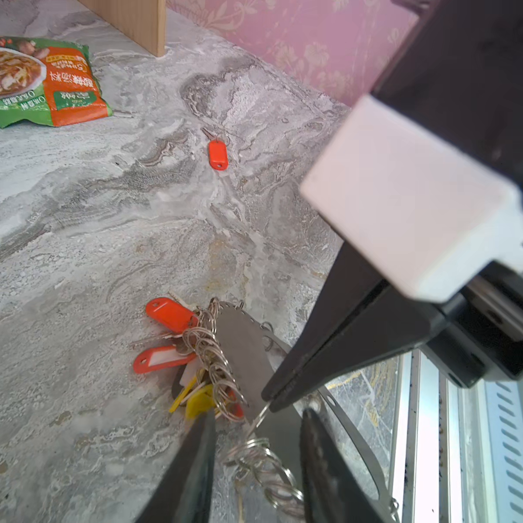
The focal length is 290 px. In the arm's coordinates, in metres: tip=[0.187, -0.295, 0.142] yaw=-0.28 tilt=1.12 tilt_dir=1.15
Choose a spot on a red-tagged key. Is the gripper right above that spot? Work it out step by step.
Red-tagged key: pixel (164, 309)
Where the gripper would land: (200, 460)
Error right in the image ≈ -0.040 m
Error up in the image ≈ 0.093 m
Image right, in the arm's axes = (cos(yaw), sin(yaw)) = (cos(-0.28), sin(-0.28)) = (0.961, -0.276)
Image up, in the arm's axes = (-sin(yaw), cos(yaw)) = (0.276, 0.961)
Move = error right × image right + error up × image up = -0.040 × (0.961, -0.276) + 0.093 × (0.276, 0.961) = (-0.013, 0.100) m
Target = tip + move = (0.187, -0.295) + (-0.013, 0.100) = (0.174, -0.195) m
Length of the move = √((-0.013)² + 0.100²) = 0.101 m
Lined up (within 0.02 m)? 0.101 ≥ 0.02, so no
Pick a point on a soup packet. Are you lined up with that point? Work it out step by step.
Soup packet: pixel (33, 80)
Where the gripper would land: (200, 460)
Error right in the image ≈ -0.219 m
Error up in the image ≈ 0.323 m
Image right, in the arm's axes = (cos(yaw), sin(yaw)) = (cos(-0.28), sin(-0.28)) = (0.961, -0.276)
Image up, in the arm's axes = (-sin(yaw), cos(yaw)) = (0.276, 0.961)
Move = error right × image right + error up × image up = -0.219 × (0.961, -0.276) + 0.323 × (0.276, 0.961) = (-0.121, 0.371) m
Target = tip + move = (0.187, -0.295) + (-0.121, 0.371) = (0.066, 0.076) m
Length of the move = √((-0.121)² + 0.371²) = 0.390 m
Lined up (within 0.02 m)? 0.390 ≥ 0.02, so no
